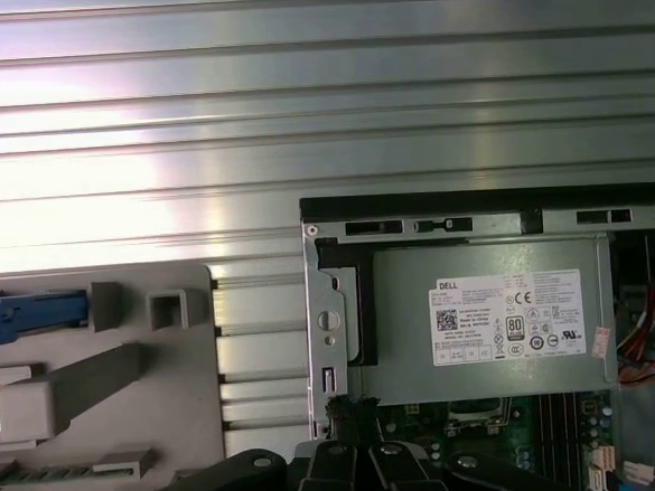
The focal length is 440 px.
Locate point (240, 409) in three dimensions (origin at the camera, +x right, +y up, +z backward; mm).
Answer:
(-73, -137, -362)

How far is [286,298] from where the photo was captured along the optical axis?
370 mm

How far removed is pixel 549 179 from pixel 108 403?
41.6 centimetres

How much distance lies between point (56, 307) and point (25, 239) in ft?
0.394

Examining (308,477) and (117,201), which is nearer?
(308,477)

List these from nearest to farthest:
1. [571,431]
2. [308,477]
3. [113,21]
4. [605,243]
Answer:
[308,477]
[605,243]
[571,431]
[113,21]

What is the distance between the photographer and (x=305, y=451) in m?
0.121

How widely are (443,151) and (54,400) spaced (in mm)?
331

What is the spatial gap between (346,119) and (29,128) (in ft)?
0.878

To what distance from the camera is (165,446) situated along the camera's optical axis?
353mm

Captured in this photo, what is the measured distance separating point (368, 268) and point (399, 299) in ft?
0.079

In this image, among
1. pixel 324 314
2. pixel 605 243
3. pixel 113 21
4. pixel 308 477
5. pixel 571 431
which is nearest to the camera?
pixel 308 477

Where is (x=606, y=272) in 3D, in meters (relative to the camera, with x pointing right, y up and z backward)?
(0.139, -0.013, -0.221)

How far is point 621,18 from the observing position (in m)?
0.396

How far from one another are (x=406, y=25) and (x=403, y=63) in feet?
0.110

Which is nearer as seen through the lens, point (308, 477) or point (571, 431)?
point (308, 477)

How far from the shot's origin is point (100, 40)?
0.375 meters

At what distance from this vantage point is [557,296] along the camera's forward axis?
21.9cm

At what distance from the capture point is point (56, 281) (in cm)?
35.8

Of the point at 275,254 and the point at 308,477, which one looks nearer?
the point at 308,477

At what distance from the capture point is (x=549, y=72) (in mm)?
391

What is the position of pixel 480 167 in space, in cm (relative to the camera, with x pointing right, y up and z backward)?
(13.1, 6.7, -38.3)

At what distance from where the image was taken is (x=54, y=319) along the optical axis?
281mm
